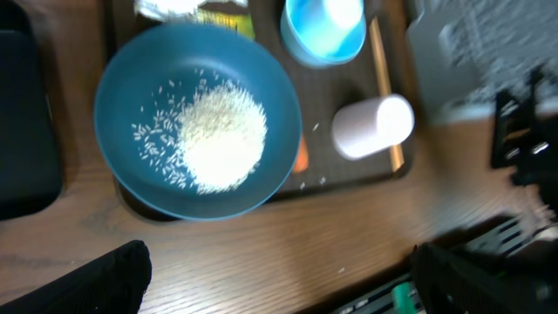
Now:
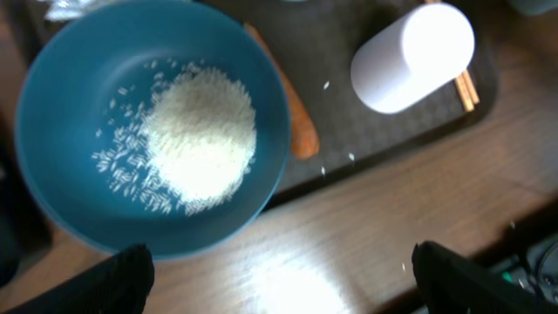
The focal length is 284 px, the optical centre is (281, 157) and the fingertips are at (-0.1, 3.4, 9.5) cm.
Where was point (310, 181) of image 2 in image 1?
[291, 191]
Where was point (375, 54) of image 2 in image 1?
[354, 115]
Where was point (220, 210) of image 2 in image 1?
[225, 196]
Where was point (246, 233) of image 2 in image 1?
[241, 217]
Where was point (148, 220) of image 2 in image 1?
[165, 189]
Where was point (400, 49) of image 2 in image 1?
[374, 116]
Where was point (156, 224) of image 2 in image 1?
[171, 194]
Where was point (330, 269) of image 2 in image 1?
[293, 262]
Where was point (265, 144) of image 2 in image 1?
[272, 154]
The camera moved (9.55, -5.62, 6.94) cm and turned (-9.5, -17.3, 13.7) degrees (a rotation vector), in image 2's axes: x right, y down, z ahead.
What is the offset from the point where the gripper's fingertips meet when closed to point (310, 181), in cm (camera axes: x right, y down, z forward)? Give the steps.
Match in image 1: (291, 191)
Lens distortion: small
With the camera's turn undone = (291, 191) rotated by (9.5, 17.3, -13.7) degrees = (382, 130)
Shift in x = 382 - 310 = 72 px
Pixels from centre = 382 - 281 = 101 px
Depth = (focal length * move right - pixels from centre * move ahead) / shift = (284 * 9.55 - 101 * 6.94) / 72 = (2712.2 - 700.94) / 72 = 2011.26 / 72 = 27.9 cm
Right of the camera = (x - centre x) * depth / focal length = (310 - 281) * 27.9 / 284 = 2.8 cm
Down from the camera = (y - centre y) * depth / focal length = (181 - 157) * 27.9 / 284 = 2.4 cm
Offset = (right, down, depth) - fingertips = (2.8, 2.4, 27.9) - (-0.1, 3.4, 9.5) = (2.9, -1.0, 18.4) cm
Between the fingers? no
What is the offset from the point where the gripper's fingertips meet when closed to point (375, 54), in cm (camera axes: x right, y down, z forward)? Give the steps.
Match in image 1: (354, 115)
Lens distortion: small
With the camera's turn undone = (354, 115) rotated by (9.5, 17.3, -13.7) degrees = (441, 25)
Shift in x = 441 - 375 = 66 px
Pixels from centre = 441 - 281 = 160 px
Depth = (focal length * move right - pixels from centre * move ahead) / shift = (284 * 9.55 - 160 * 6.94) / 66 = (2712.2 - 1110.4) / 66 = 1601.8 / 66 = 24.3 cm
Right of the camera ~ 8.1 cm
Down from the camera ~ -8.9 cm
Offset = (right, down, depth) - fingertips = (8.1, -8.9, 24.3) - (-0.1, 3.4, 9.5) = (8.2, -12.3, 14.8) cm
Between the fingers? no
